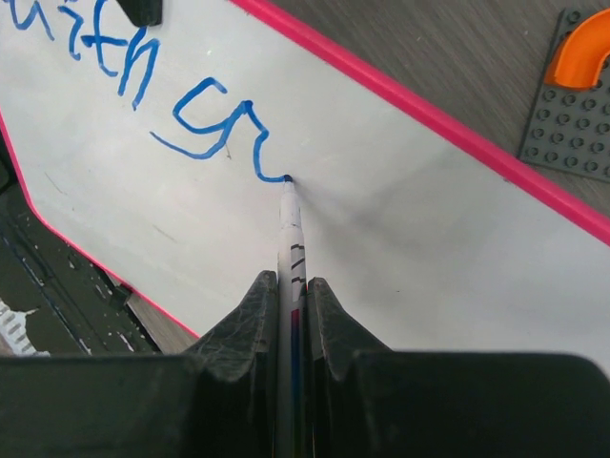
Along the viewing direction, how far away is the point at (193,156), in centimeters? I'd estimate 21.0 cm.
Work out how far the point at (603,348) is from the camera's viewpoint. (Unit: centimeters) Estimated at 15.9 cm.
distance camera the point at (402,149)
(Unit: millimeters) It's roughly 149 mm from the lens.
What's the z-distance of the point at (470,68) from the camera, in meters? Estimated at 0.358 m.
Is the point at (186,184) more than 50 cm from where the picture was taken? no
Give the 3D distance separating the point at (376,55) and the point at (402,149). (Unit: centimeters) About 25.2 cm, straight-line.
